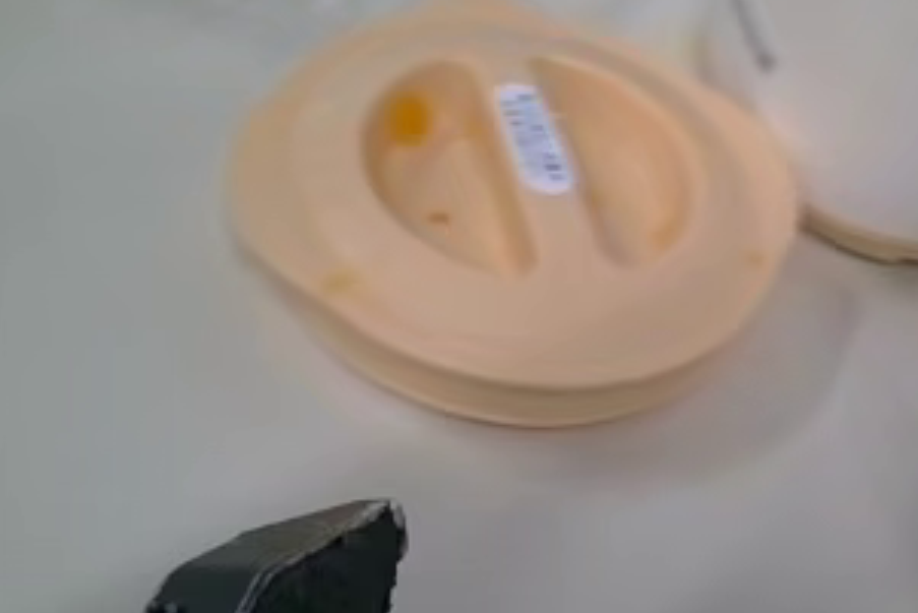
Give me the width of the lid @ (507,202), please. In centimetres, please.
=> Roughly 12.3 centimetres.
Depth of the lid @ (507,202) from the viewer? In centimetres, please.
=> Around 27.5 centimetres.
